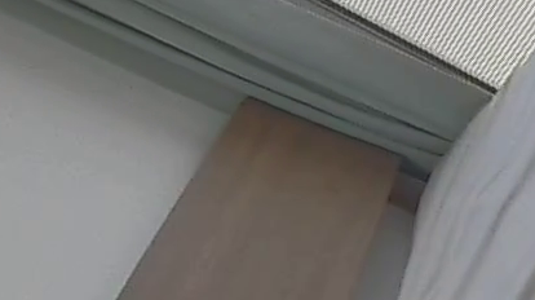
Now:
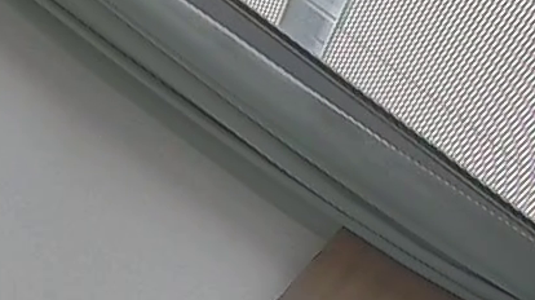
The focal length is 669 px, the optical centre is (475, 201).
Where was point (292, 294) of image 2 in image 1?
[206, 171]
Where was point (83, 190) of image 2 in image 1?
out of view
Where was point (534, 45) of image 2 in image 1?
out of view
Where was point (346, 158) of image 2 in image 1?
[238, 21]
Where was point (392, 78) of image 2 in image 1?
out of view
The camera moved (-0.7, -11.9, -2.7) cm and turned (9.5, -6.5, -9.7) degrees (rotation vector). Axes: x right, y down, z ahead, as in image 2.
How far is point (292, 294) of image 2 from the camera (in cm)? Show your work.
Match in image 1: (206, 171)
Lens distortion: too large to triangulate
Depth ≈ 143.5 cm
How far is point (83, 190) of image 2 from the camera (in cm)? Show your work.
Match in image 1: out of view, so can't triangulate
Depth ≈ 140.1 cm
